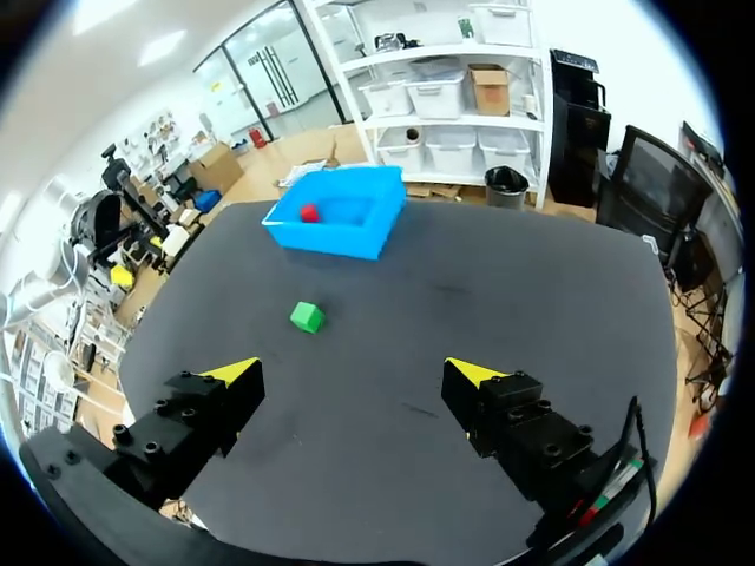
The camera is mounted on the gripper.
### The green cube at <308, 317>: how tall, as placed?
3 cm

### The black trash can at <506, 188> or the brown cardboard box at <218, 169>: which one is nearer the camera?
The black trash can

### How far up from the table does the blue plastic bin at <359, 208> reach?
7 cm

